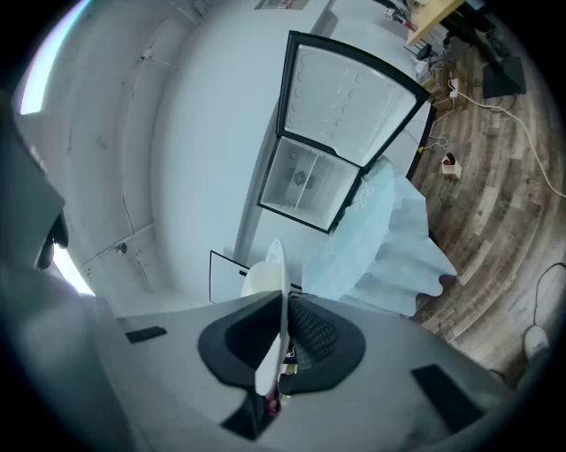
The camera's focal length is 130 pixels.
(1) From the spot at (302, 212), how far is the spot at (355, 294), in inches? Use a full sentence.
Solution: Measured in 3D, the distance from the spot at (302, 212) to the spot at (355, 294) is 21.4 inches.
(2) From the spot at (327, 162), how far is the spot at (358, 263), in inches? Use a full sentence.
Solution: Measured in 3D, the distance from the spot at (327, 162) to the spot at (358, 263) is 24.2 inches.
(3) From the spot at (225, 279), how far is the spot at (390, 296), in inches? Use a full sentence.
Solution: Measured in 3D, the distance from the spot at (225, 279) to the spot at (390, 296) is 66.4 inches.
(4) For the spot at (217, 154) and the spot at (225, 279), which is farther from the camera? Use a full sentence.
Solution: Looking at the spot at (217, 154) and the spot at (225, 279), the one further back is the spot at (225, 279).
